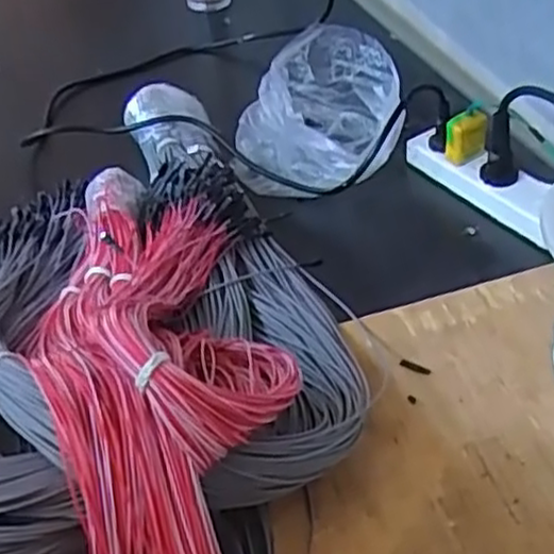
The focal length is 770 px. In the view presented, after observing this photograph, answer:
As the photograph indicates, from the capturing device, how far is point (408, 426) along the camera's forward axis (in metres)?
0.48

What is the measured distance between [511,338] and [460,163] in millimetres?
262

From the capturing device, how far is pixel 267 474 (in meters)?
0.41

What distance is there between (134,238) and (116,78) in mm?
447

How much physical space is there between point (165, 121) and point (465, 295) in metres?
0.37

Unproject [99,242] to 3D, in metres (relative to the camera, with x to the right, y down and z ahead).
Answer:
(-0.139, -0.027, 0.615)

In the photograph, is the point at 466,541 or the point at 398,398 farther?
the point at 398,398

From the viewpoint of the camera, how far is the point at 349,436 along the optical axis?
0.42m

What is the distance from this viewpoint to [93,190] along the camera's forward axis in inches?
26.18

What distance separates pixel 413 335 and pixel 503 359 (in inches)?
2.50

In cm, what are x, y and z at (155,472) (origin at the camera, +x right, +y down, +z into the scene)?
(-5.8, 9.3, 37.8)

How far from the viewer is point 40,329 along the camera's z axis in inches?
21.87

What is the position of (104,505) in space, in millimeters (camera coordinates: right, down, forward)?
(-80, 107, 373)

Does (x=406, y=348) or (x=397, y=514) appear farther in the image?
(x=406, y=348)

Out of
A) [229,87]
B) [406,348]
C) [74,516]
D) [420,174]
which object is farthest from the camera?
[229,87]

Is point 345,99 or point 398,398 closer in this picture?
point 398,398

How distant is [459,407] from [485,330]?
0.238ft

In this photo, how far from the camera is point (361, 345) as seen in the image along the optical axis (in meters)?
0.54

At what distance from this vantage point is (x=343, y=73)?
835 mm

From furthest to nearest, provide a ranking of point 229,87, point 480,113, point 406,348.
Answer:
1. point 229,87
2. point 480,113
3. point 406,348

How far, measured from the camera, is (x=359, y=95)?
33.29 inches

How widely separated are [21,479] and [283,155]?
0.48 metres

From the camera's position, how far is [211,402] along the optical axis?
1.188 feet
